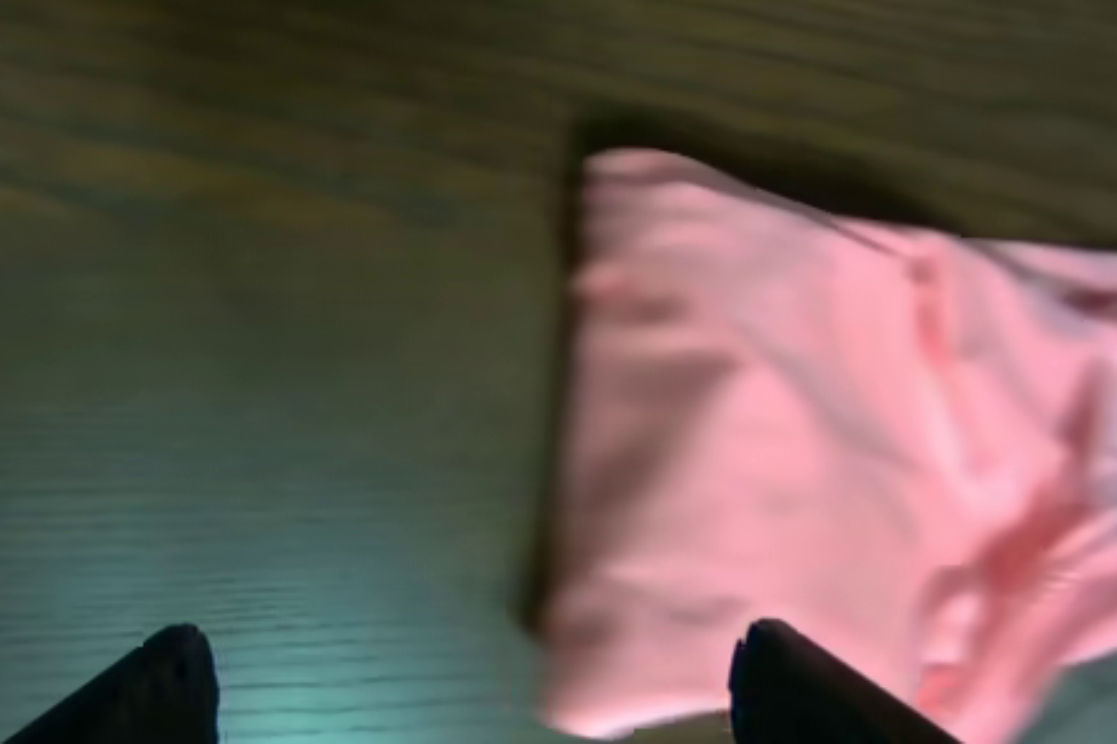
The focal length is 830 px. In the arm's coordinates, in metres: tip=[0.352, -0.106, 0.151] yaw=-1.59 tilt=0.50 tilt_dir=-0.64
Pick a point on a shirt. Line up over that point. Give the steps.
Shirt: pixel (855, 446)
Going straight down, the gripper lands at: (308, 455)
Gap right in the picture ≈ 0.192 m
Gap up in the picture ≈ -0.002 m
Picture right, in the arm's axes = (cos(yaw), sin(yaw)) = (cos(-1.59), sin(-1.59)) = (-0.019, -1.000)
Picture up, in the arm's axes = (-sin(yaw), cos(yaw)) = (1.000, -0.019)
Move = gap right * picture right + gap up * picture up = 0.192 * (-0.019, -1.000) + (-0.002) * (1.000, -0.019) = (-0.006, -0.192) m
Goal = tip + move = (0.352, -0.106) + (-0.006, -0.192) = (0.346, -0.298) m
Length of the move = sqrt((-0.006)^2 + (-0.192)^2) = 0.192 m
Lined up already (within 0.02 m)? 0.192 >= 0.02, so no
